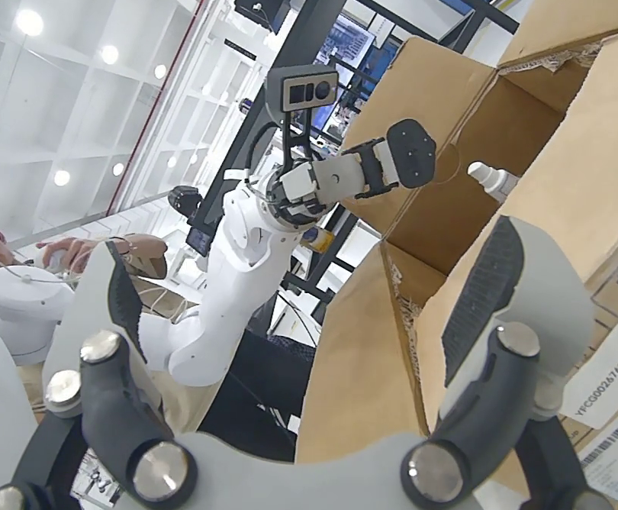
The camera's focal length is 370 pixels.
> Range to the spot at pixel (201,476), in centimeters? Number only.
6.2
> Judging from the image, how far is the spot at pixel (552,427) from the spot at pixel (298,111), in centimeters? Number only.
34.5
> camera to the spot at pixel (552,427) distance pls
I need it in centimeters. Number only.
8.1
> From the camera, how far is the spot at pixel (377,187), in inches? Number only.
13.3
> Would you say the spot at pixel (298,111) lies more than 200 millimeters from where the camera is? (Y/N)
Y
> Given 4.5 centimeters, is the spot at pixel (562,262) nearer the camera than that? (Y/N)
N
